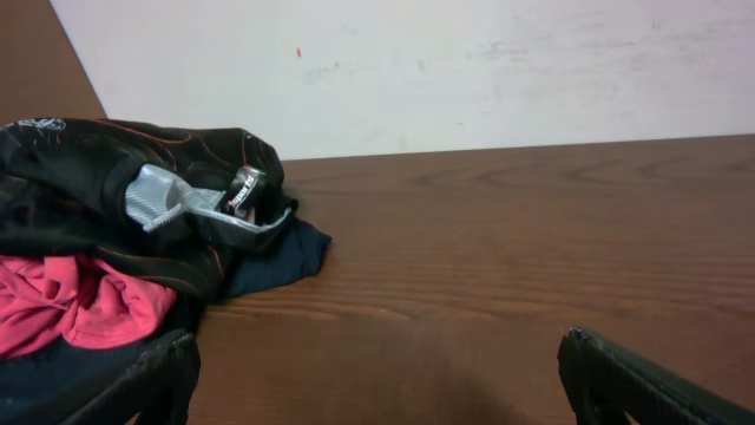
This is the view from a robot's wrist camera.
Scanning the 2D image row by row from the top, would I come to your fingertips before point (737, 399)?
yes
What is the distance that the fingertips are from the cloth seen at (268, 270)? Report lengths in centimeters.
approx. 29.3 centimeters
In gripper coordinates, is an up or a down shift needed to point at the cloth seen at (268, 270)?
down
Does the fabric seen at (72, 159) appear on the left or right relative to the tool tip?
left
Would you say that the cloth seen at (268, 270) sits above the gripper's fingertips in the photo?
yes
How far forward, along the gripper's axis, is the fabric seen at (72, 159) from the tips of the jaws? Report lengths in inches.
approx. 7.9 inches
